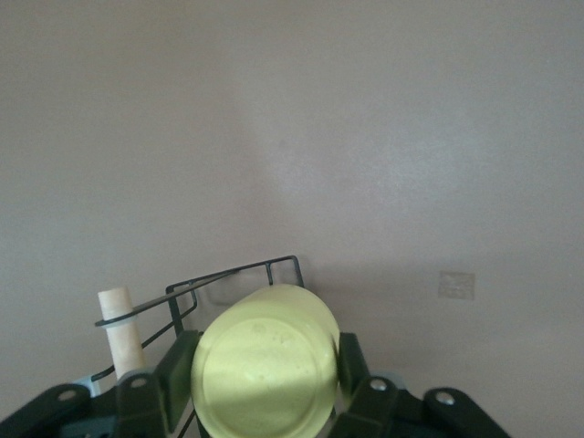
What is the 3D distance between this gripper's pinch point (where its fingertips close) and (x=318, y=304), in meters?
0.033

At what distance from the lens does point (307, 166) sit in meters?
0.329

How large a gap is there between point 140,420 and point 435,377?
285 mm

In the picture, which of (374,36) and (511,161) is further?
(374,36)

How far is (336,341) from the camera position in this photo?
0.506 ft

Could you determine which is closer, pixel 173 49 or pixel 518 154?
pixel 518 154

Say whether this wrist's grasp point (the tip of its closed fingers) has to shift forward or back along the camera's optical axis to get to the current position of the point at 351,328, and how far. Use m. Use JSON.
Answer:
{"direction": "forward", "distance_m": 0.157}

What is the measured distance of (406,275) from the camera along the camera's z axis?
314mm

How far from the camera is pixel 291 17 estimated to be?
333 millimetres

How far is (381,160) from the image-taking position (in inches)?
12.53

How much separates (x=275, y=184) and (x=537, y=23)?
0.264 m

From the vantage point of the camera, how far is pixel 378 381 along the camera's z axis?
0.113 metres

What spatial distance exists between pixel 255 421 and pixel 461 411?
0.075m

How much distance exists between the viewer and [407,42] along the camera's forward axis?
1.035ft

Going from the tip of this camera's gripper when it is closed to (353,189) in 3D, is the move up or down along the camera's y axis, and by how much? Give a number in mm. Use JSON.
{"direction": "up", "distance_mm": 88}

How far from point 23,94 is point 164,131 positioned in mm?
174

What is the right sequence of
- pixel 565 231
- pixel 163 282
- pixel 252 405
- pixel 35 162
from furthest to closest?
1. pixel 35 162
2. pixel 163 282
3. pixel 565 231
4. pixel 252 405

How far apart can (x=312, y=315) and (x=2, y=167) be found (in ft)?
1.360

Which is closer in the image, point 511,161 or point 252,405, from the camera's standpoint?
point 252,405

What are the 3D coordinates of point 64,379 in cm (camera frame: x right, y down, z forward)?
(-24.3, 16.8, 36.9)

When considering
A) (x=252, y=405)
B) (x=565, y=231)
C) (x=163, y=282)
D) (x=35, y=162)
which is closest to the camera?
(x=252, y=405)

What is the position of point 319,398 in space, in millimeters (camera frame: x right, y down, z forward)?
(10, 68, 135)

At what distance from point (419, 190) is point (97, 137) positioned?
32.7 cm

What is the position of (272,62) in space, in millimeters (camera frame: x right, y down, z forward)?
(-21, -151, 336)

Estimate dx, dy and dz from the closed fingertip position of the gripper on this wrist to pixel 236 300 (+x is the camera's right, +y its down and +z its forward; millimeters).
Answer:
(-44, 17, 175)

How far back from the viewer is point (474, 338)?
0.303 metres

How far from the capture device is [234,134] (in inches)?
13.43
